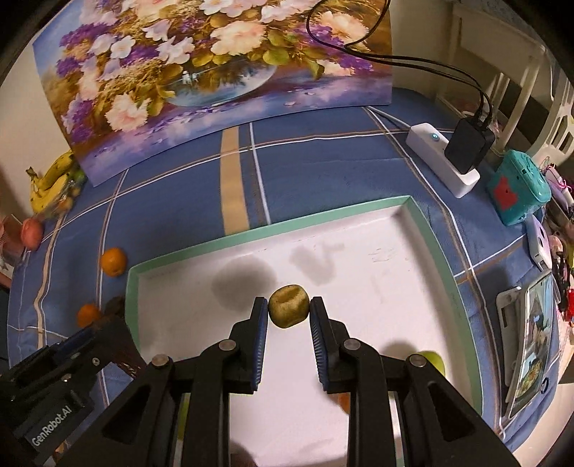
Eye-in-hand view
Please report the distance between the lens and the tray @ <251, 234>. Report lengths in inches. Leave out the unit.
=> 7.3
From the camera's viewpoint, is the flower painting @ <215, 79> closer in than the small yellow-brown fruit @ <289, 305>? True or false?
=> False
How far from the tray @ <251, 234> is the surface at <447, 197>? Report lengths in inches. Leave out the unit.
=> 9.3
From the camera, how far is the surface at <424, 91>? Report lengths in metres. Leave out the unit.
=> 0.340
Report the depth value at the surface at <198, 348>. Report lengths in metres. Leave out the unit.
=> 0.170
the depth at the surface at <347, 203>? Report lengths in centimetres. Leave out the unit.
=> 21.6
